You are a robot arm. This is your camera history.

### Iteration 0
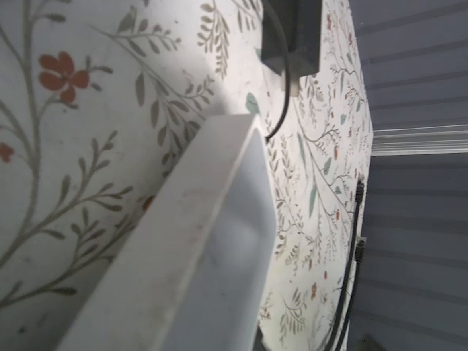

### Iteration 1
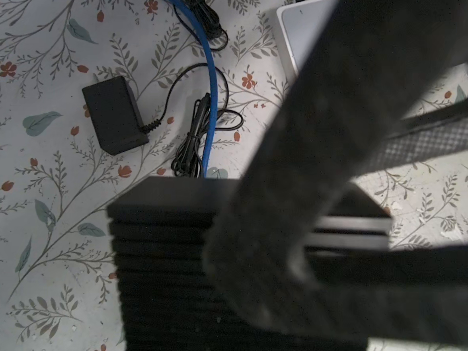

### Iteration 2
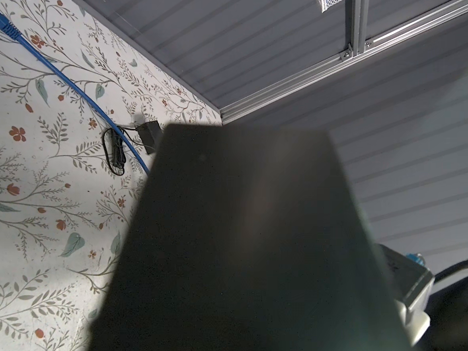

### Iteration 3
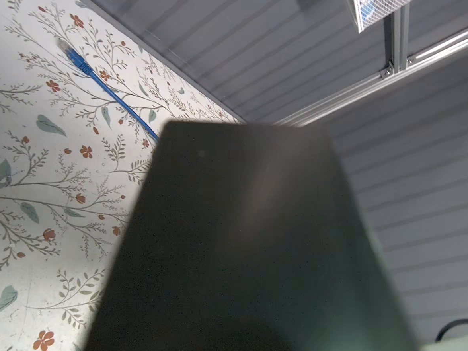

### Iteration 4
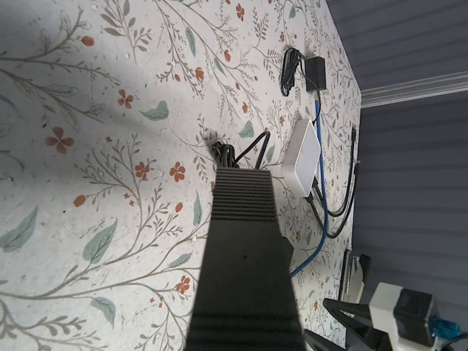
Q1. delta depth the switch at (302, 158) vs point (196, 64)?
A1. 14.8 cm

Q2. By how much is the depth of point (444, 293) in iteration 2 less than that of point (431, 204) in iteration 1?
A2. 6.4 cm

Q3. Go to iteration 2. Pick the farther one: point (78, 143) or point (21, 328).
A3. Point (78, 143)

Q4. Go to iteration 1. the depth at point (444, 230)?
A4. 24.2 cm

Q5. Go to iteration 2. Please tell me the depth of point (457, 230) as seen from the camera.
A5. 66.8 cm

